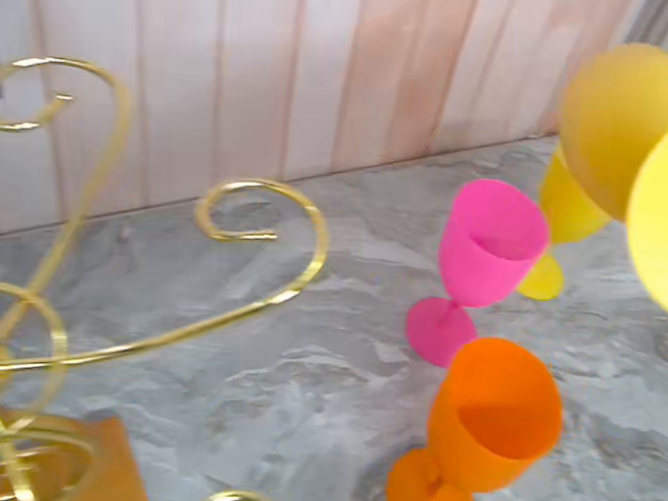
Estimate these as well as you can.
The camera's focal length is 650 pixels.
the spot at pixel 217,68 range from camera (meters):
0.63
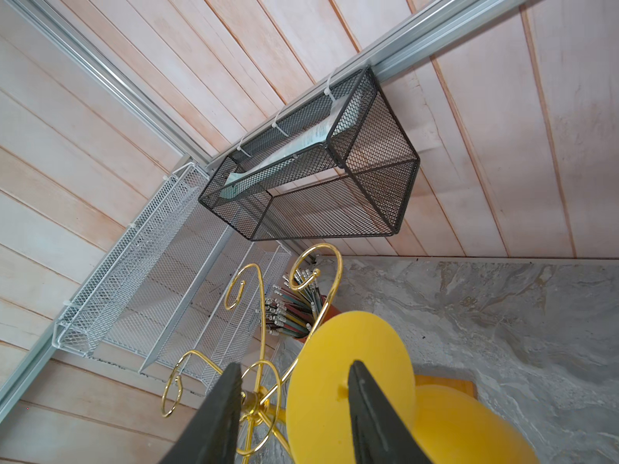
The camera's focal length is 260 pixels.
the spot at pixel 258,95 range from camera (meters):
0.42
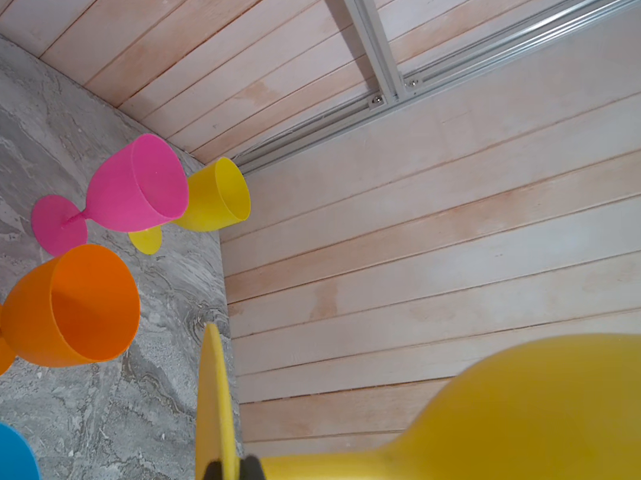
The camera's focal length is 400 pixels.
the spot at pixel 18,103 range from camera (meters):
0.41
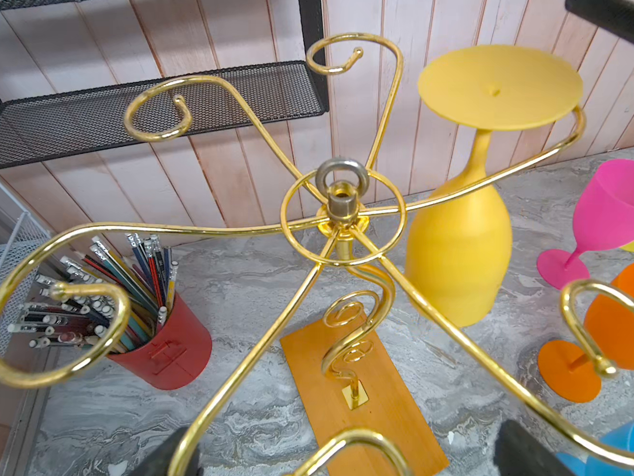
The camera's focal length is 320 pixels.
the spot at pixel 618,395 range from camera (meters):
0.36
